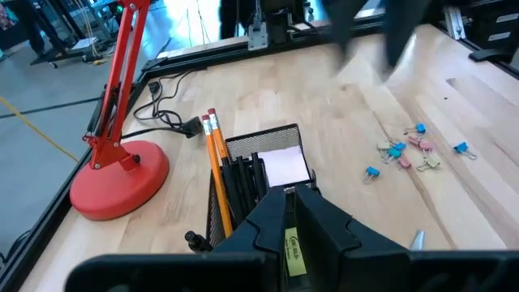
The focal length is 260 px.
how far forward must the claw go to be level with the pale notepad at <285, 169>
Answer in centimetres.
roughly 22.4 centimetres
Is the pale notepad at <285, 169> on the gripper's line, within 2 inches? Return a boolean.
false
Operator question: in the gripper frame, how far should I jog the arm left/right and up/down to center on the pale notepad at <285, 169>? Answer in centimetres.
2.1 centimetres right; 9.0 centimetres down
